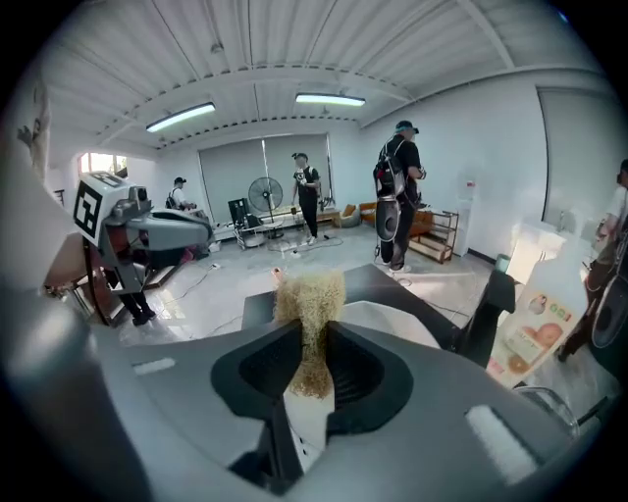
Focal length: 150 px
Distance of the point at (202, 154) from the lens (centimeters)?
Looks like 281.0 cm.
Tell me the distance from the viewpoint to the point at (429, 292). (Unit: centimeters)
Close to 127.3 cm.
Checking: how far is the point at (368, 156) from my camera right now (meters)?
That's 3.483 m.
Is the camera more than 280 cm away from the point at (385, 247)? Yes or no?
No.
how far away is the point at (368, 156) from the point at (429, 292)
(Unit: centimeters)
Roughly 367.1 cm in a straight line.
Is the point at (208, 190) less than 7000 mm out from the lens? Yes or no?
Yes.
